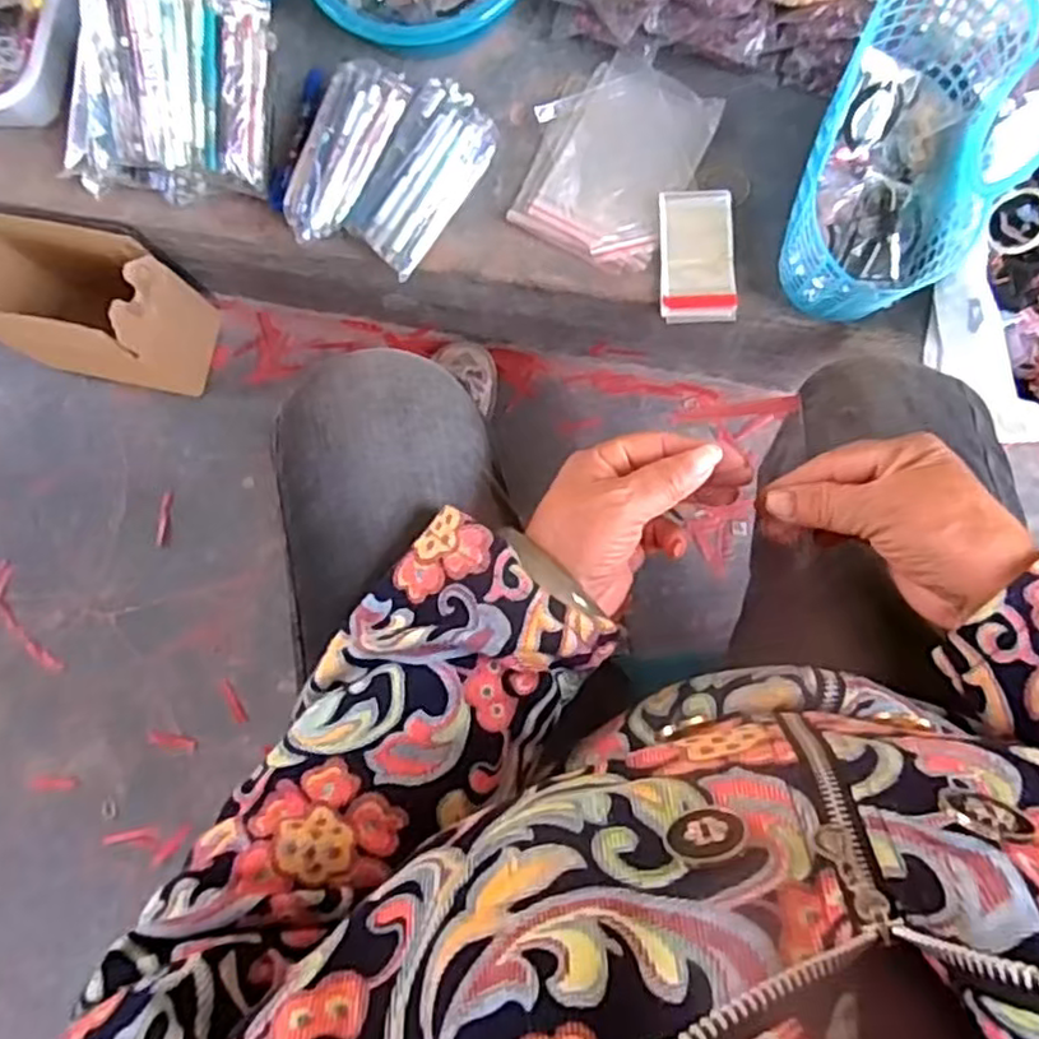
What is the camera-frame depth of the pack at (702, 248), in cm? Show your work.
Edges: (694, 190), (699, 322)
Actual size parallel to the image plane ≈ 12.0 cm
Size in pixels = √((699 − 694)² + (322 − 190)²) = 132 px
Focal length ≈ 800 px
Distance = focal length × actual size / size in pixels = 800 × 12.0 / 132 = 72.7 cm
